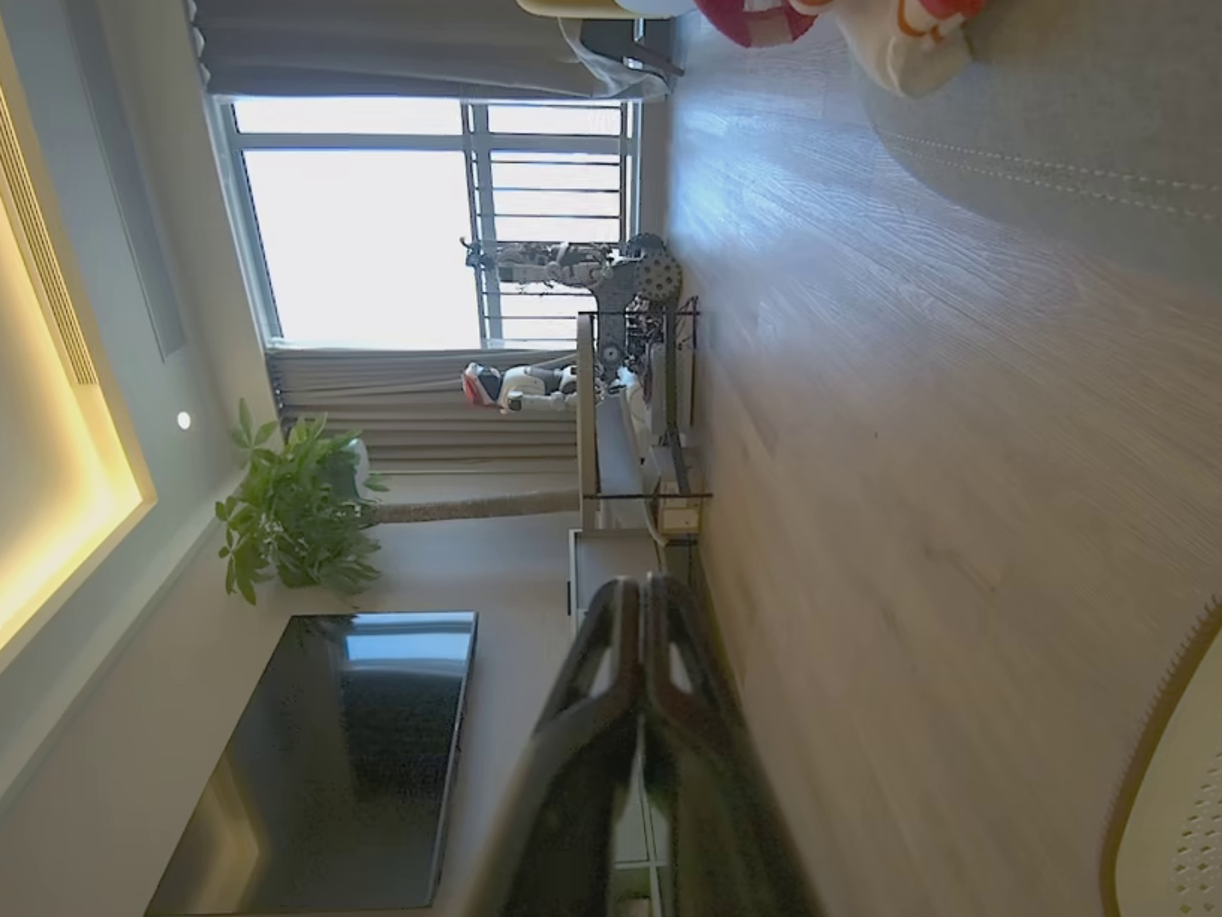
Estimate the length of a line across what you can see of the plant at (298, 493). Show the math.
True span ≈ 78.7 cm
Edge pixels: (295, 588), (301, 418)
Span in pixels = sqrt((301 - 295)^2 + (588 - 418)^2) = 170 px
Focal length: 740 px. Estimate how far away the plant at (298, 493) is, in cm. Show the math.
Distance = focal length * true span / span in pixels = 740 * 78.7 / 170 = 342.6 cm
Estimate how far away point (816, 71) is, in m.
1.366
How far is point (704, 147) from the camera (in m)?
2.505
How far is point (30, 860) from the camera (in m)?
2.274
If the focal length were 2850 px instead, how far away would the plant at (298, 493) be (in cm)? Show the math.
Distance = focal length * true span / span in pixels = 2850 * 78.7 / 170 = 1319.4 cm
